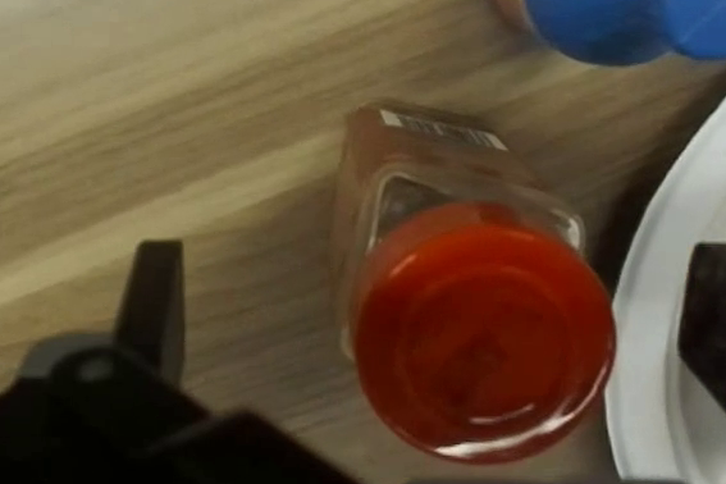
Camera distance of the orange lid at <487, 320>? Reply in plain English.
Answer: About 15.6 centimetres.
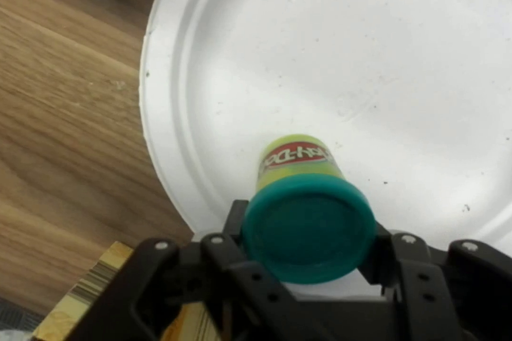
Camera distance of the teal lid at <310, 223>? Reply in plain English.
Answer: About 13.4 centimetres.
